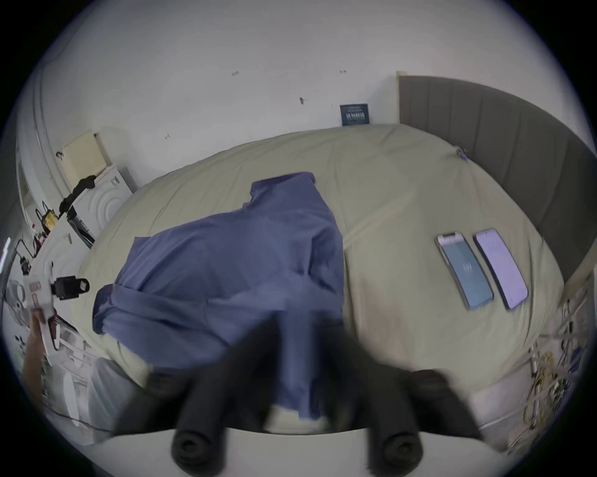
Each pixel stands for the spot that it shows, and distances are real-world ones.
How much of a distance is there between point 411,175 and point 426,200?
101 millimetres

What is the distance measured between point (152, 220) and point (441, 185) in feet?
3.065

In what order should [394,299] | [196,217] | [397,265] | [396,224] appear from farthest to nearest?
[196,217], [396,224], [397,265], [394,299]

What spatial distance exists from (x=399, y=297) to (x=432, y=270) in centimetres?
7.7

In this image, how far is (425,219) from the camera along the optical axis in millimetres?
285

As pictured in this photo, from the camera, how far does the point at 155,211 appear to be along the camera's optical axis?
1.880 ft

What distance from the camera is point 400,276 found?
231 mm

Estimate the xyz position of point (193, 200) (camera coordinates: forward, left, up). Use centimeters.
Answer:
(52.8, 36.2, 13.0)

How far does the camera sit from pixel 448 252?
0.230 meters

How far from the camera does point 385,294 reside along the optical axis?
21.9 cm

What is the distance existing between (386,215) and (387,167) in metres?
0.197

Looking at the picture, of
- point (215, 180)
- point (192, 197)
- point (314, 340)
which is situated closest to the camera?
point (314, 340)

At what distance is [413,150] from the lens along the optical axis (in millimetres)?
460

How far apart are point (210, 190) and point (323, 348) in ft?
2.004

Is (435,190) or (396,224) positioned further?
(435,190)

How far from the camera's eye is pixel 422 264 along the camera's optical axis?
0.765 ft

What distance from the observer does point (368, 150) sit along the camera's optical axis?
0.514 meters

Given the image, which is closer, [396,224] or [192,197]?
[396,224]

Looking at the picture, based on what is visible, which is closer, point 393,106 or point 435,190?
point 435,190

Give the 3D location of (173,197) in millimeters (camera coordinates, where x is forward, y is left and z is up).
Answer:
(610, 524, 174)

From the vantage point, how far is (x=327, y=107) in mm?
864

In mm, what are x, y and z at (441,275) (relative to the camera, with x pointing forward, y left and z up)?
(211, -221, -57)

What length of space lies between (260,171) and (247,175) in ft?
0.154
